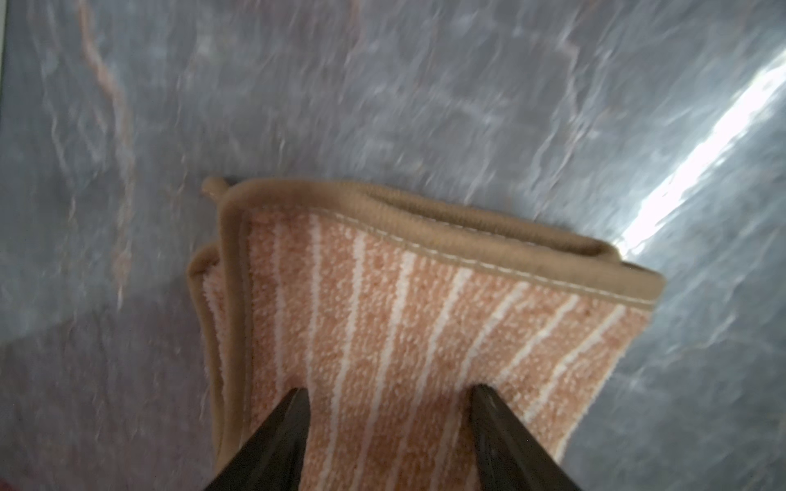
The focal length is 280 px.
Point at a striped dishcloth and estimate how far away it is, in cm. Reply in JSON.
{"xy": [425, 339], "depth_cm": 9.1}
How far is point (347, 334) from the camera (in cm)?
9.6
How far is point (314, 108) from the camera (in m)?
0.094
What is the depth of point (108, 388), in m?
0.153
